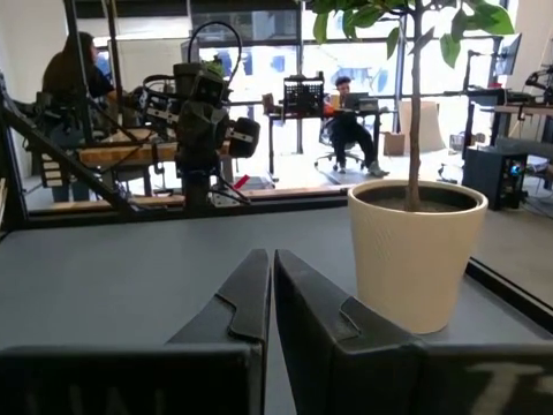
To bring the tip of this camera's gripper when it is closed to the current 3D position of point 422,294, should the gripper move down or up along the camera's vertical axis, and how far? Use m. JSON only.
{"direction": "down", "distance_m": 0.068}

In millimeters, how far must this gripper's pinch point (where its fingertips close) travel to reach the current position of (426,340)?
343

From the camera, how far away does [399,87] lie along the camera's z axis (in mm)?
4340

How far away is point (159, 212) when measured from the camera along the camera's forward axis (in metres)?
0.781

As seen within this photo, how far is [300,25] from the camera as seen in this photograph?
4.227m

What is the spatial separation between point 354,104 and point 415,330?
3.907m

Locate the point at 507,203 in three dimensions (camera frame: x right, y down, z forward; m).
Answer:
(1.908, -0.033, 3.287)

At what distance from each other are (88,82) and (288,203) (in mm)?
2107

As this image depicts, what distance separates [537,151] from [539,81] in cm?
90.2

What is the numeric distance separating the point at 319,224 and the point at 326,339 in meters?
0.649

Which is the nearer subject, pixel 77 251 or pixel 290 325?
pixel 290 325

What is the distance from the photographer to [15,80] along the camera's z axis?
339.5cm

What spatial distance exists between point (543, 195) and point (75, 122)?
379.0cm

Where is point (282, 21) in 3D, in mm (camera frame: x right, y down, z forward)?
(64, -2060, 4190)

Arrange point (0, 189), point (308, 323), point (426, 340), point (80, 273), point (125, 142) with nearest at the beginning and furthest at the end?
point (308, 323)
point (426, 340)
point (80, 273)
point (0, 189)
point (125, 142)

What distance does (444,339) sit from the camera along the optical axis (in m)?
0.396

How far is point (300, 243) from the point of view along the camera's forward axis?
0.623 metres

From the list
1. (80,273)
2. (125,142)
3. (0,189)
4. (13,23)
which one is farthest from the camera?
(13,23)

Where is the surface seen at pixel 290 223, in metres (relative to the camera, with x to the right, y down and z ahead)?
(0.026, 0.029, 0.721)

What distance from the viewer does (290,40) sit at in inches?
163.06

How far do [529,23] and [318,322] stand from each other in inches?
182.28

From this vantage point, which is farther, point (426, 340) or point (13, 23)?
point (13, 23)

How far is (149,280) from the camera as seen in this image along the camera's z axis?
525mm

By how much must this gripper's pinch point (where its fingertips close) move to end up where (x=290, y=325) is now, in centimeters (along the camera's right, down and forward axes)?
(0.2, 0.8, -2.4)

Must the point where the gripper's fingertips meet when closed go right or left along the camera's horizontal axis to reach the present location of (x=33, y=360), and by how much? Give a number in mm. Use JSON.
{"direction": "left", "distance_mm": 23}

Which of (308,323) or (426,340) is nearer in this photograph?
(308,323)

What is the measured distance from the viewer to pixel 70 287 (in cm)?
51.1
